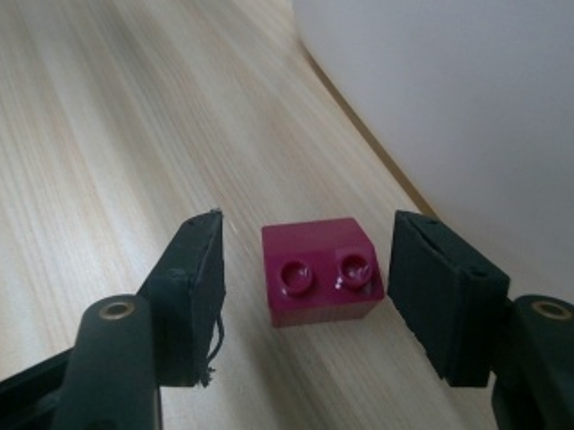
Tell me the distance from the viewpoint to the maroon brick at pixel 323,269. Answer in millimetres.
92
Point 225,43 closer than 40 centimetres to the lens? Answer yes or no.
yes
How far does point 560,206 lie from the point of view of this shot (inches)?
3.6
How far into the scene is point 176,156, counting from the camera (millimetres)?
158
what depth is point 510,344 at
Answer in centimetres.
6.9
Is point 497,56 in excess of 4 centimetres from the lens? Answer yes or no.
yes
